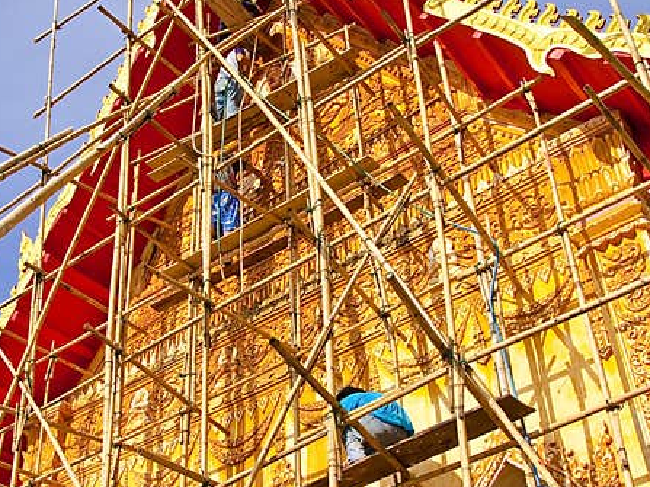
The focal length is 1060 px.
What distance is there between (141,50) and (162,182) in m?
1.26

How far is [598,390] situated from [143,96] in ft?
17.1

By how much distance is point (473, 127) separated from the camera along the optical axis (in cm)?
751

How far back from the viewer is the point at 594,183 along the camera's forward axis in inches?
268

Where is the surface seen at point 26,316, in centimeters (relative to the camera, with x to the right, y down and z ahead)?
(-278, 68, 970)

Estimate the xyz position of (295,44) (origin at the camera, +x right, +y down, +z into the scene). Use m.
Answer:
(-0.20, -1.37, 7.31)

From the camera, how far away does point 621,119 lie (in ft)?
22.0

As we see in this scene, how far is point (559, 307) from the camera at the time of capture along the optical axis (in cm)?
646

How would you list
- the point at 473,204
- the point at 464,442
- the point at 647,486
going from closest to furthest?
the point at 464,442 < the point at 647,486 < the point at 473,204

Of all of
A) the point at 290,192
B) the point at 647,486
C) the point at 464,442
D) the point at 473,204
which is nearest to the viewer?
the point at 464,442

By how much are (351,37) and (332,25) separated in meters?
0.41

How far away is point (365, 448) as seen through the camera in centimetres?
563

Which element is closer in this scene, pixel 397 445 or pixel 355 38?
pixel 397 445

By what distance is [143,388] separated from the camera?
28.3ft

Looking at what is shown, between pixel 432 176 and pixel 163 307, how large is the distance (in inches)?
149

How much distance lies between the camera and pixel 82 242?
973 cm

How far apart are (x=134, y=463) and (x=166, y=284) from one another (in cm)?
165

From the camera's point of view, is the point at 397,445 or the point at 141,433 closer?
the point at 397,445

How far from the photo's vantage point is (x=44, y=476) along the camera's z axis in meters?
7.77

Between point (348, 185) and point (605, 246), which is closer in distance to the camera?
point (605, 246)

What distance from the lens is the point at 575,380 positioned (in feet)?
20.1

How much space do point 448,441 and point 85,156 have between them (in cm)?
353

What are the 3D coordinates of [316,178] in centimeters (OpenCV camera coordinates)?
(-5, -35, 570)
